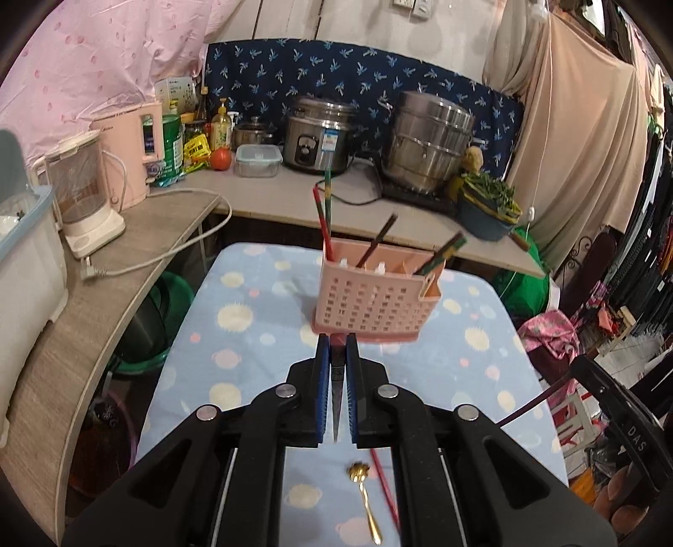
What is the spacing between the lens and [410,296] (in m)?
0.356

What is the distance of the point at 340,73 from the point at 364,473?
1.198 meters

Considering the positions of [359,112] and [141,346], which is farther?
[359,112]

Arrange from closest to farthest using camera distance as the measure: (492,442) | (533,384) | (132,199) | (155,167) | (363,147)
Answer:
1. (492,442)
2. (533,384)
3. (132,199)
4. (155,167)
5. (363,147)

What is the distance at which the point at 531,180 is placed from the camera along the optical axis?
2.869ft

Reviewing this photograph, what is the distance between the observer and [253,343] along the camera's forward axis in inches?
14.73

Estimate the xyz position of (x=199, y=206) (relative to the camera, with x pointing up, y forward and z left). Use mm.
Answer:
(153, 521, 317)

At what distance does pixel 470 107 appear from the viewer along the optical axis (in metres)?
0.869

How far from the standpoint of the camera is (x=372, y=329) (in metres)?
0.402

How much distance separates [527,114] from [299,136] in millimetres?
996

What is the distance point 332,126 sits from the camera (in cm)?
73.5

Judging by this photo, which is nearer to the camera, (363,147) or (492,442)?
(492,442)

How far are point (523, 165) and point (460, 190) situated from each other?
479mm

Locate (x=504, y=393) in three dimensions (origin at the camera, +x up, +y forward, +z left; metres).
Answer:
(-0.218, 0.357, -0.302)

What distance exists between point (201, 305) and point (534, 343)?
119.1cm

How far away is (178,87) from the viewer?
68.1cm

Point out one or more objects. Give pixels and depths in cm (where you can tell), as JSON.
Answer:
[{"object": "bright red chopstick", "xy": [385, 484], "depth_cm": 23.9}, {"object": "gold spoon", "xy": [365, 492], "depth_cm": 23.0}, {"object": "pink perforated plastic utensil basket", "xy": [374, 303], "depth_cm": 36.2}, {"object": "dark red wooden chopstick", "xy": [337, 400]}]

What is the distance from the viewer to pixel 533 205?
3.213 feet
